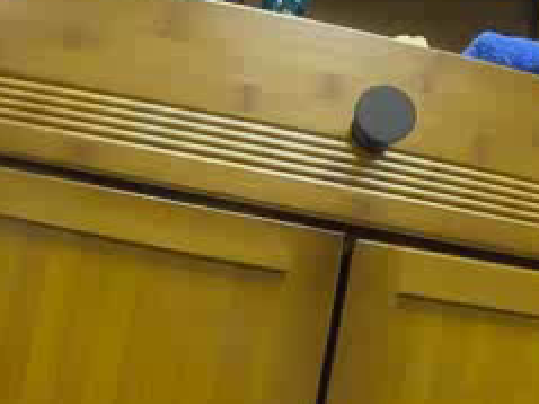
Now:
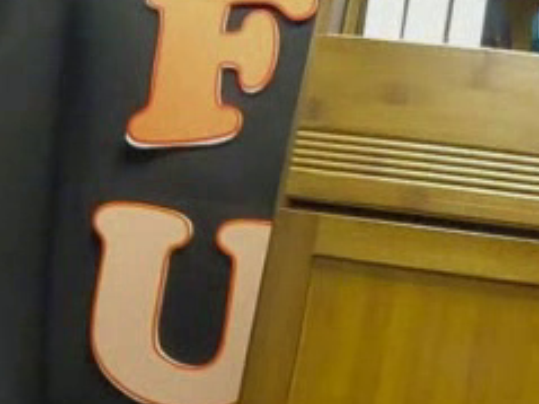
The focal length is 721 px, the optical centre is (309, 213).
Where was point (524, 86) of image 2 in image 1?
[217, 39]
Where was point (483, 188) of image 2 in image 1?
[157, 146]
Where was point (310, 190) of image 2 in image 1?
out of view
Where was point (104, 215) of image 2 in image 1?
out of view
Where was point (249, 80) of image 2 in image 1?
out of view
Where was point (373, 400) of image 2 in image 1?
[22, 372]
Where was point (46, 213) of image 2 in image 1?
out of view
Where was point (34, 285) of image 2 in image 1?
out of view
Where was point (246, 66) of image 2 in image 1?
out of view
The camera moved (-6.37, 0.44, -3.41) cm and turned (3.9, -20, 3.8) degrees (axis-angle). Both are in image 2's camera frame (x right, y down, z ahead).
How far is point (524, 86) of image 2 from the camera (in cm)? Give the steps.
Same point in image 1: (217, 39)
Lens distortion: too large to triangulate
Depth by eye ≈ 52.0 cm
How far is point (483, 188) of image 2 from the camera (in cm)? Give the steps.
Same point in image 1: (157, 146)
Lens distortion: too large to triangulate
Depth by eye ≈ 50.3 cm
